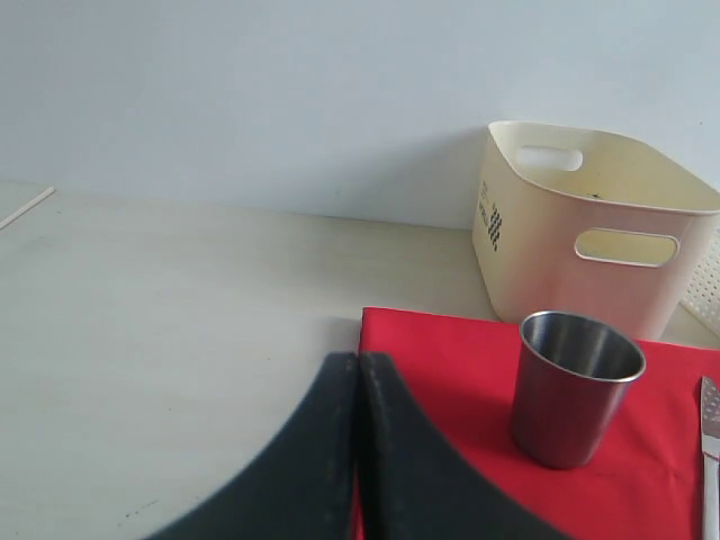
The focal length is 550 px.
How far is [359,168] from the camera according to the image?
0.676 meters

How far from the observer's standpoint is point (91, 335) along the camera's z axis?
45.3cm

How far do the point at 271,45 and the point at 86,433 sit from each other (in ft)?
1.421

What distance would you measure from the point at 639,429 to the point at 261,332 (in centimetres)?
29.9

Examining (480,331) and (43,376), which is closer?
(43,376)

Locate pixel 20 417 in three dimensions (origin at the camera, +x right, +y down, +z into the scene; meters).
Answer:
(-0.224, 0.115, 0.372)

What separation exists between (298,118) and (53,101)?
0.943 ft

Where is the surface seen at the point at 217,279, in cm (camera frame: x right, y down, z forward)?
(-13.8, 3.4, 54.6)

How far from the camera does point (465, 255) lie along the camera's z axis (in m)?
0.645

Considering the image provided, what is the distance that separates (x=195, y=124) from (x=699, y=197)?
53.5 centimetres

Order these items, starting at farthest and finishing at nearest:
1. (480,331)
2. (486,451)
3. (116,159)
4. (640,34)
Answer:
(116,159) > (640,34) > (480,331) > (486,451)

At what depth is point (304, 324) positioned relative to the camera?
1.605 feet

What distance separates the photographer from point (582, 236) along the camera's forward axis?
1.536 ft

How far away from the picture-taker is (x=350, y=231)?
2.215ft

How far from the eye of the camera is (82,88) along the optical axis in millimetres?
647

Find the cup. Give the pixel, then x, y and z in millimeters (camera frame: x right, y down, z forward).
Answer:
(568, 394), at (124, 88, 330)

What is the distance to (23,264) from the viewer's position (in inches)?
21.22

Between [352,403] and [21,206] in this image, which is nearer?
[352,403]
